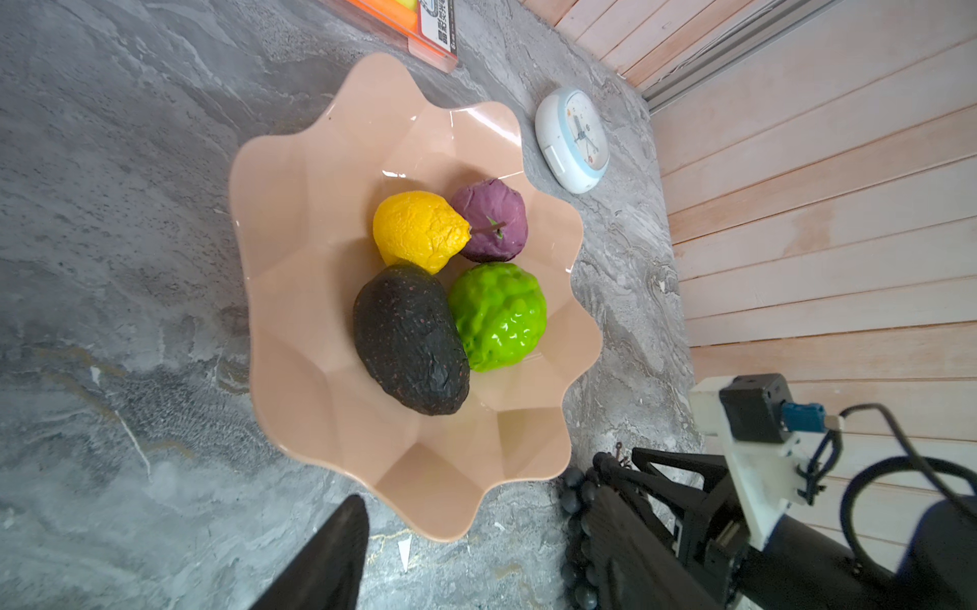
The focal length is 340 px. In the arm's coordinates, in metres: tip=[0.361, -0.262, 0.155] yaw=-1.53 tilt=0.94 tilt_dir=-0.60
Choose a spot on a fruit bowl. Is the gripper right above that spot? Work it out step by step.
Fruit bowl: pixel (295, 221)
Spot straight below the gripper: (356, 468)
Gap right in the image ≈ -0.037 m
Gap up in the image ≈ 0.111 m
Image right, in the arm's axes = (cos(yaw), sin(yaw)) = (cos(-1.53), sin(-1.53)) = (0.041, -0.999)
Image up, in the arm's axes = (-sin(yaw), cos(yaw)) = (0.999, 0.041)
Move = gap right * image right + gap up * image up = -0.037 * (0.041, -0.999) + 0.111 * (0.999, 0.041) = (0.109, 0.042) m
Goal = tip + move = (0.361, -0.262) + (0.109, 0.042) = (0.470, -0.220) m
Distance to move = sqrt(0.109^2 + 0.042^2) = 0.117 m
Lined up (within 0.02 m)? 0.117 >= 0.02, so no
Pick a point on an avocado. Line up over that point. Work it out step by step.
Avocado: pixel (410, 338)
Spot straight below the gripper: (356, 468)
Gap right in the image ≈ 0.020 m
Gap up in the image ≈ 0.058 m
Image right, in the arm's axes = (cos(yaw), sin(yaw)) = (cos(-1.53), sin(-1.53)) = (0.041, -0.999)
Image up, in the arm's axes = (-sin(yaw), cos(yaw)) = (0.999, 0.041)
Move = gap right * image right + gap up * image up = 0.020 * (0.041, -0.999) + 0.058 * (0.999, 0.041) = (0.059, -0.018) m
Goal = tip + move = (0.361, -0.262) + (0.059, -0.018) = (0.420, -0.280) m
Distance to move = sqrt(0.059^2 + (-0.018)^2) = 0.062 m
Lined up before moving (within 0.02 m)? 0.062 >= 0.02, so no
